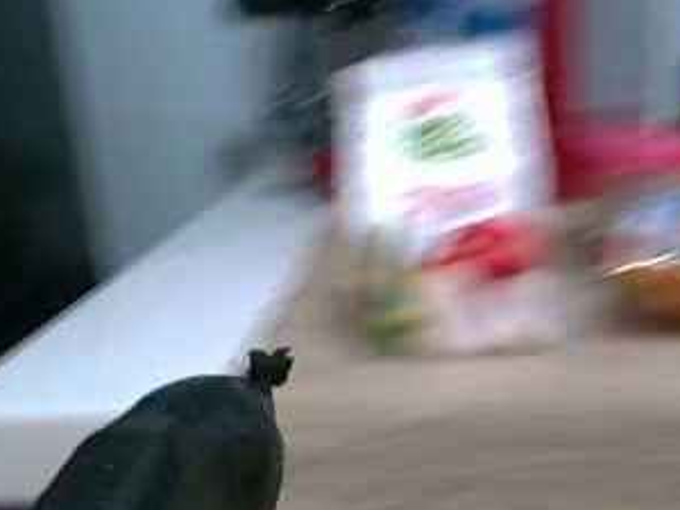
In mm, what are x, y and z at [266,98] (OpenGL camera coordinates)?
(-62, 138, -859)

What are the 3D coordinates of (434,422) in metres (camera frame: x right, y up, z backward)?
(0.035, -0.062, -0.336)

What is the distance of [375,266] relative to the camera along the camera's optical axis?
0.371 meters

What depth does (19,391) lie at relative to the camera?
425mm

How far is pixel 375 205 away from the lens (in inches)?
14.92

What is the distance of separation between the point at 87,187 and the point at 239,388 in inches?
32.95

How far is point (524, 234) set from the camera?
362 mm

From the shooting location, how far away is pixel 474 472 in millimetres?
334

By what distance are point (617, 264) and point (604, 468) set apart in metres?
0.085

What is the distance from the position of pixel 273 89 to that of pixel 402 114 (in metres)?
0.451

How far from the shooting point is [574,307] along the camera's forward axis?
40.0 centimetres

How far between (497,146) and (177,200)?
563 mm

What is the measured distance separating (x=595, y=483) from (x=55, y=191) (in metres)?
0.645

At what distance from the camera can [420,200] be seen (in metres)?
0.375

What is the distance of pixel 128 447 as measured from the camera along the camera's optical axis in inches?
3.04

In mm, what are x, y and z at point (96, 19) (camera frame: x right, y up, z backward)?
(-213, 209, -888)

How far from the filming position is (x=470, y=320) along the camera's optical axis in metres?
0.361
